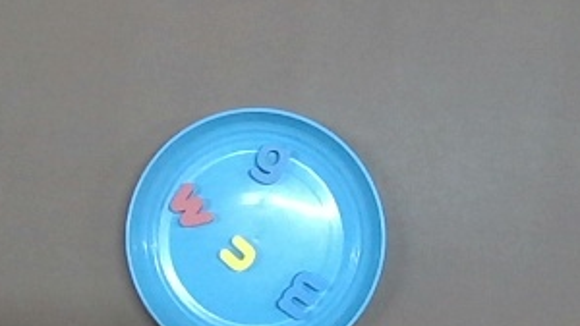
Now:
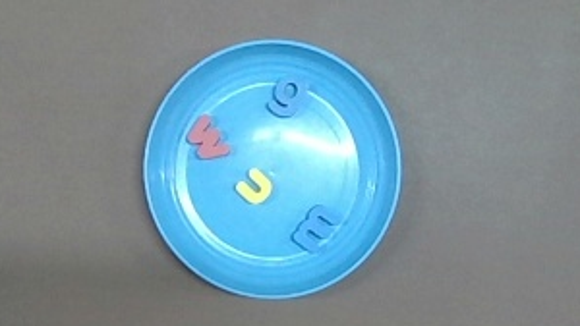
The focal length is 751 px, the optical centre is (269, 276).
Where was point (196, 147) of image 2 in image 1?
[179, 215]
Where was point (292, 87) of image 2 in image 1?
[274, 154]
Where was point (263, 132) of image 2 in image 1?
[246, 199]
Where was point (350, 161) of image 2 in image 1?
[335, 226]
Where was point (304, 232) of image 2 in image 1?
[289, 299]
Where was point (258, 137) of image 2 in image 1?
[241, 204]
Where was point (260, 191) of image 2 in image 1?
[243, 259]
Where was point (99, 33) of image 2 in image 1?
[81, 104]
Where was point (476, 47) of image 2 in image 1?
[457, 112]
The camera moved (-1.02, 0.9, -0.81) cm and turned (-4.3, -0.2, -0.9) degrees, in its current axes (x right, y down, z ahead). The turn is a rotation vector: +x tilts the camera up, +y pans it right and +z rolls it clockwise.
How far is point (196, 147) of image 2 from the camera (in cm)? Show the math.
Same point in image 1: (179, 215)
Lens distortion: small
Without the rotation = (179, 215) rotated by (4.3, 0.2, 0.9) degrees = (182, 156)
Parallax in x = 182 − 196 = -14 px
Pixels from centre = 182 − 269 = -87 px
Depth = (focal length × move right − pixels from centre × move ahead) / parallax = (751 × (-1.02) − (-87) × (-0.81)) / (-14) = (-766.02 − 70.47) / (-14) = -836.49 / (-14) = 59.7 cm
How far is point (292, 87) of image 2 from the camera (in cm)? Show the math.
Same point in image 1: (274, 154)
Lens distortion: small
Without the rotation = (274, 154) rotated by (4.3, 0.2, 0.9) degrees = (279, 95)
Parallax in x = 279 − 292 = -13 px
Pixels from centre = 279 − 269 = 10 px
Depth = (focal length × move right − pixels from centre × move ahead) / parallax = (751 × (-1.02) − 10 × (-0.81)) / (-13) = (-766.02 − (-8.1)) / (-13) = -757.92 / (-13) = 58.3 cm
